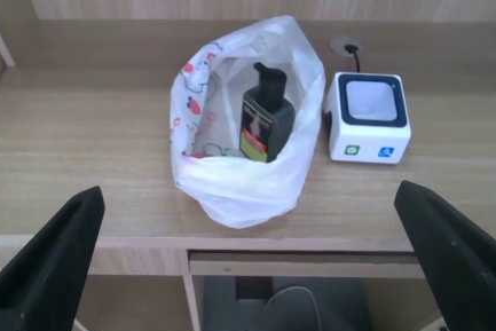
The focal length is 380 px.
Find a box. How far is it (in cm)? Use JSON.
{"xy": [364, 101], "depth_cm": 51.0}
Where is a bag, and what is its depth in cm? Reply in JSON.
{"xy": [248, 190], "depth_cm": 42.5}
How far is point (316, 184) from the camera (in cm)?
51.0
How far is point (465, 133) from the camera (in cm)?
56.5
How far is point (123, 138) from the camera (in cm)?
55.5
